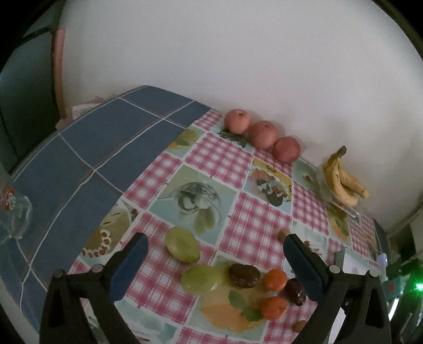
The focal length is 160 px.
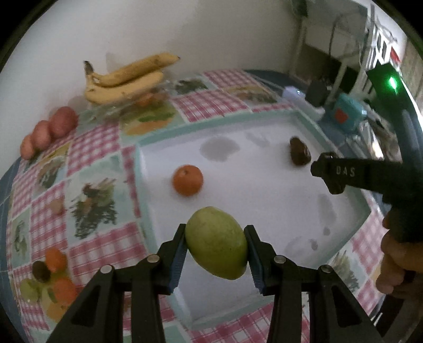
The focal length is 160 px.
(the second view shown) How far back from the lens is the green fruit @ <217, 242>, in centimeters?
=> approximately 9.2 cm
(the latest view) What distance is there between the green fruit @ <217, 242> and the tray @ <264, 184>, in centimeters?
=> approximately 13.8 cm
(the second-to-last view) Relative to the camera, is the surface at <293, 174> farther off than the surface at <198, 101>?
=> no
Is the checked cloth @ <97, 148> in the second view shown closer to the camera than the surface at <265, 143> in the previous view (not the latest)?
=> yes
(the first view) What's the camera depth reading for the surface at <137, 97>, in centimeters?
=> approximately 41.9 cm
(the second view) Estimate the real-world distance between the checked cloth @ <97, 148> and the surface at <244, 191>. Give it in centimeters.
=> approximately 26.0 cm
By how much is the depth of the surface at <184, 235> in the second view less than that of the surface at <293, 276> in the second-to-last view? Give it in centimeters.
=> 12.7 cm
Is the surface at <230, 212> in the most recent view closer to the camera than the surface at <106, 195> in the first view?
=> yes
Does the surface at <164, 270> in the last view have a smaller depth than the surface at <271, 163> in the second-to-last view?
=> yes
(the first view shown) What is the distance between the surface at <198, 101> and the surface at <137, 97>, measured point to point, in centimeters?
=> approximately 20.1 cm
